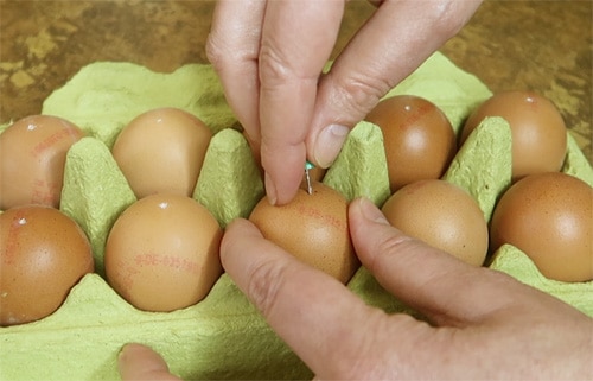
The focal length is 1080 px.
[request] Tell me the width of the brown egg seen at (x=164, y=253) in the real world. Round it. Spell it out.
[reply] Four centimetres
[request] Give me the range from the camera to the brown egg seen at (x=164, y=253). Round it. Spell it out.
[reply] Forty centimetres
